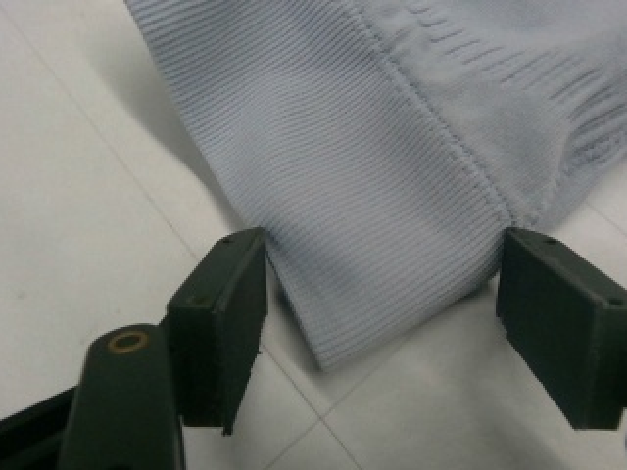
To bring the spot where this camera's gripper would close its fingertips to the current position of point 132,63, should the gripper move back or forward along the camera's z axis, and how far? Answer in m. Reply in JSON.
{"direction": "forward", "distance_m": 0.034}

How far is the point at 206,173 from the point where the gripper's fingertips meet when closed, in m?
0.056

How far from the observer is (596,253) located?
0.362 feet

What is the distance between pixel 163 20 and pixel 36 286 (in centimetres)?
7.6

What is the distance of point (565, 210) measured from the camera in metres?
0.103

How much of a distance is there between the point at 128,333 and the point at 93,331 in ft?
0.182

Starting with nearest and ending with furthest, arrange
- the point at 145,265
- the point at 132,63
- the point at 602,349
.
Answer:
the point at 602,349 < the point at 145,265 < the point at 132,63

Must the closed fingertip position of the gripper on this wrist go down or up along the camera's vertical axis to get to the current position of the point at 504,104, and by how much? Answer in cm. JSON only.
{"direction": "up", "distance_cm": 3.5}

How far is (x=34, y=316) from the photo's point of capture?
11.4 cm

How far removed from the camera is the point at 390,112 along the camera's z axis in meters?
0.094

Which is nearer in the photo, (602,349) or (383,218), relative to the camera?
(602,349)

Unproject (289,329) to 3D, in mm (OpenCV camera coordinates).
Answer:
(-6, 24, 108)

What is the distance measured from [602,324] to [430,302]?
0.106 feet

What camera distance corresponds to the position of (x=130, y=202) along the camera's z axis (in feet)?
0.412

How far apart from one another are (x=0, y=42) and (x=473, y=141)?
160 mm

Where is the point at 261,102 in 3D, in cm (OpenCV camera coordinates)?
(-1.2, -3.2, 10.4)

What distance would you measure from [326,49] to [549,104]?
0.170ft

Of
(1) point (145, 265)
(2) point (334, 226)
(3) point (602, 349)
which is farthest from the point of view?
(1) point (145, 265)

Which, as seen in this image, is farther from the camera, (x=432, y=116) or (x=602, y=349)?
(x=432, y=116)

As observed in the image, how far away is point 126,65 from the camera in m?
0.145

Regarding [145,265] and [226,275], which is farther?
[145,265]

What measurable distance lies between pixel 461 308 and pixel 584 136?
51mm

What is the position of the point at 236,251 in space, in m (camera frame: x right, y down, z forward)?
(-0.015, 0.003, 0.083)

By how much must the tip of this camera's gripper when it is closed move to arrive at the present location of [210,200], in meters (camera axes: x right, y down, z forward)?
(-0.046, -0.016, 0.013)

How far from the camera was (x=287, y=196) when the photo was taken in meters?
0.093

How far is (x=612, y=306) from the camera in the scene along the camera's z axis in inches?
2.33

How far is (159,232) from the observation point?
12.1 centimetres
